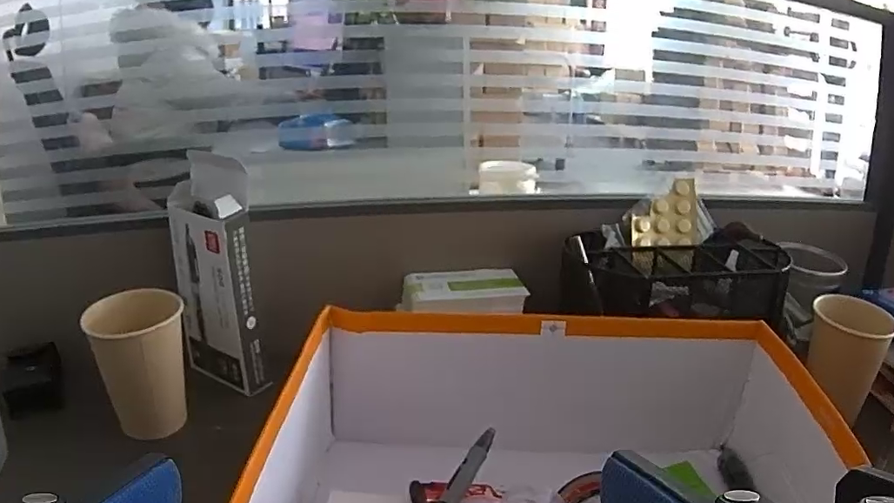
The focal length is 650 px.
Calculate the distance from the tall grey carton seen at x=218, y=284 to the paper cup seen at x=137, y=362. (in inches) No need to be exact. 3 in.
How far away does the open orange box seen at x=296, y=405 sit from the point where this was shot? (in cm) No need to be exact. 34 cm.
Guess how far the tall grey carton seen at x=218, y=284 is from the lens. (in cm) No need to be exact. 46 cm.
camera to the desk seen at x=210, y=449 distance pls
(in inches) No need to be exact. 17 in.
